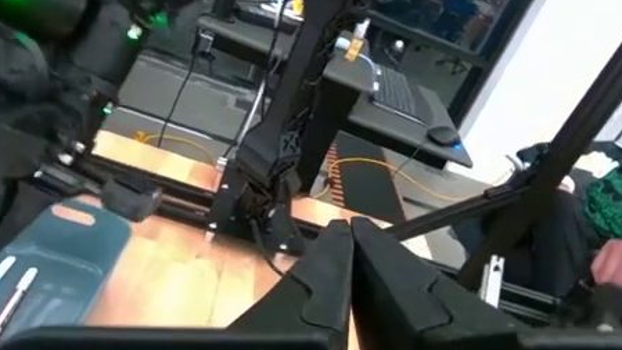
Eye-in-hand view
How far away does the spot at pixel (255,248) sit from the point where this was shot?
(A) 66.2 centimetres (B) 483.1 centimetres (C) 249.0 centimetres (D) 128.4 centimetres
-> (A) 66.2 centimetres
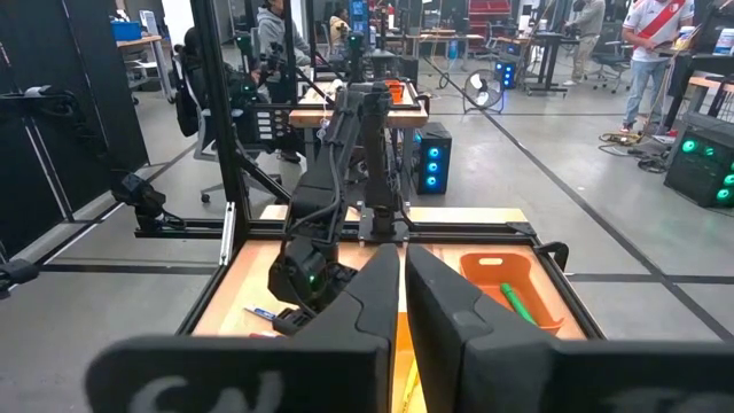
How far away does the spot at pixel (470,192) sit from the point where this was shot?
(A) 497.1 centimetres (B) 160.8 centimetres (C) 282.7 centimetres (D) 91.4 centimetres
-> (C) 282.7 centimetres
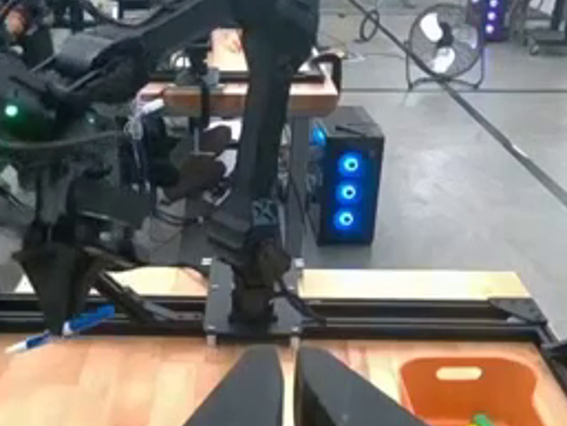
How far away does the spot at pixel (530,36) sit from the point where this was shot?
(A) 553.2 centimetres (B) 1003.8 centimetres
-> (A) 553.2 centimetres
